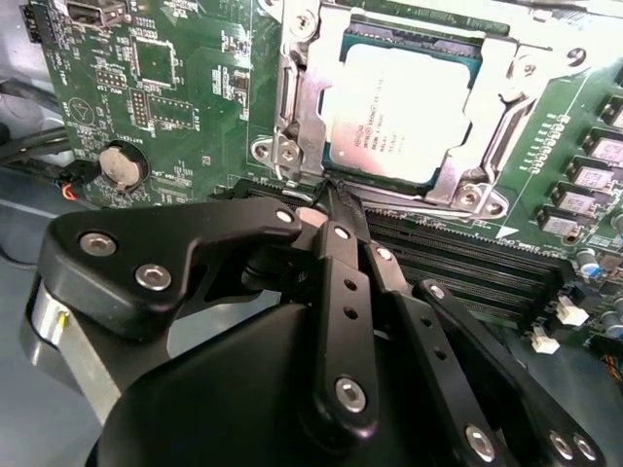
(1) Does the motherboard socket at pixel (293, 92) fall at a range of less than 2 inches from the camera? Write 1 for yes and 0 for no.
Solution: 0
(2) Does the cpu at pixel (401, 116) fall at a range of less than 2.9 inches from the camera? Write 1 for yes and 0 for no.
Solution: 0
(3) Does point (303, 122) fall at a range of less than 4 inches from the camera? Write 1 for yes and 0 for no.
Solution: 0
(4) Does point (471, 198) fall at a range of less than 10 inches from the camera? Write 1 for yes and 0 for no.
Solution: 1
